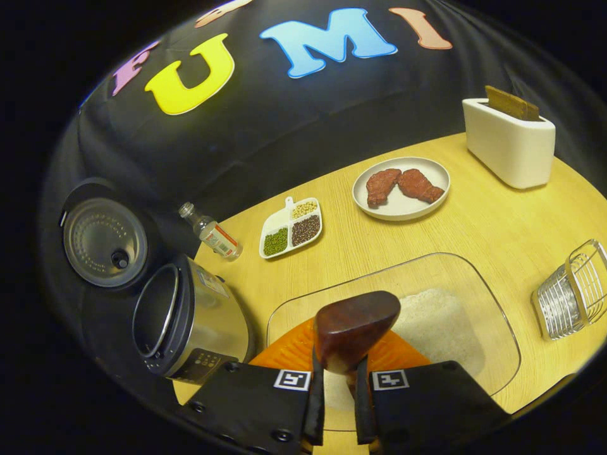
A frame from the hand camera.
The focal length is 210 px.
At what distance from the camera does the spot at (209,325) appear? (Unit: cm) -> Approximately 22.7 centimeters.
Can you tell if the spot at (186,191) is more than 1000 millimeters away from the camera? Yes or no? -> No.
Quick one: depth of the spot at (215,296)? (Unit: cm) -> Approximately 28.6 centimeters.
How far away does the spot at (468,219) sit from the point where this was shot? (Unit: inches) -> Approximately 10.1 inches.
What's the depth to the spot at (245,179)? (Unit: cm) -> Approximately 67.9 centimeters.
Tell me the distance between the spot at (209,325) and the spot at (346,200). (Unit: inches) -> Approximately 15.6 inches.
